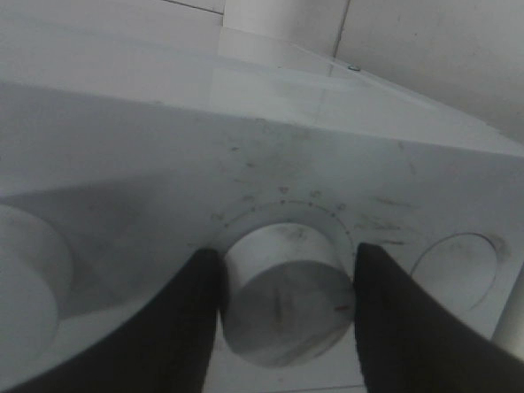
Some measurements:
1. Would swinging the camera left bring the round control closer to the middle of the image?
yes
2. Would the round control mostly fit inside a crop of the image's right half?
no
